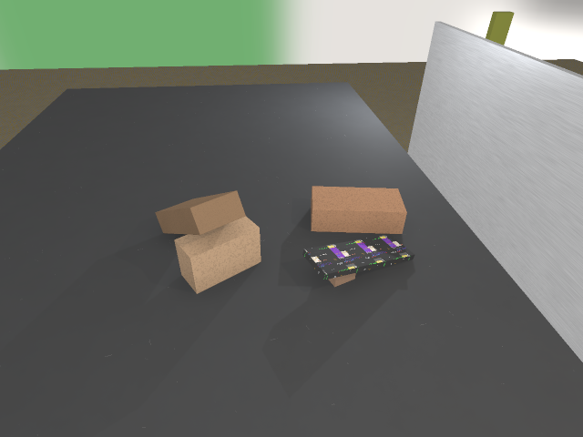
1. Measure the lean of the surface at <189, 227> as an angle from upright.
0 degrees
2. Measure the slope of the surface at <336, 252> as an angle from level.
11 degrees
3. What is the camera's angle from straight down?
54 degrees
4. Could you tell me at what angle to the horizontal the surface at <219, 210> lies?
59 degrees
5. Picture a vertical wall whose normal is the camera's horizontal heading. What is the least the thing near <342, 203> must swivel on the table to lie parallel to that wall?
2 degrees
